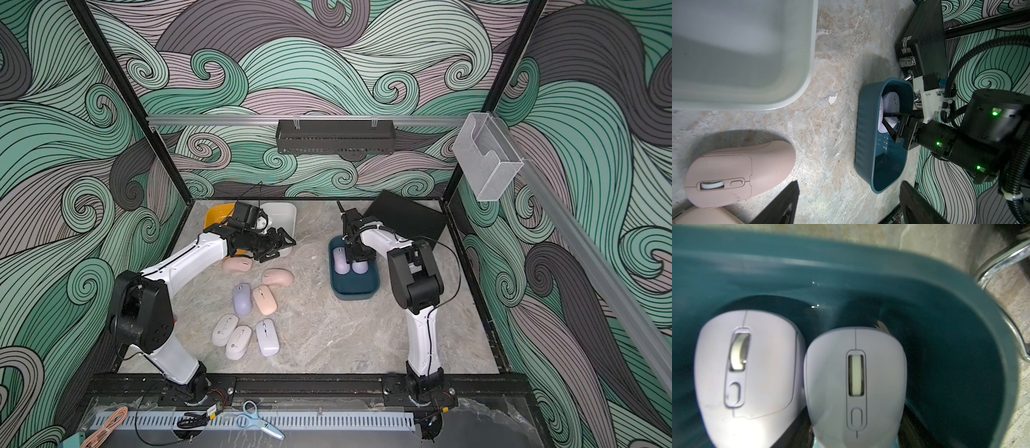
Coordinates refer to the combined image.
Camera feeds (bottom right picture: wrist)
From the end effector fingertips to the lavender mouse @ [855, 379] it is 1.6 inches.
